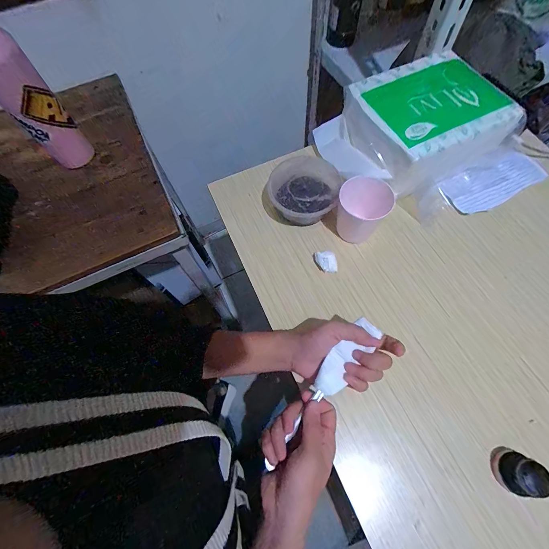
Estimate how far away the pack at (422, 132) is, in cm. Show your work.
Opposite edges: (359, 150), (490, 82)
Physical size ≈ 24.7 cm
Size in the image = √((490 - 359)² + (150 - 82)²) = 148 px
Focal length ≈ 280 px
Depth = focal length · physical size / size in the image = 280 · 24.7 / 148 = 46.7 cm
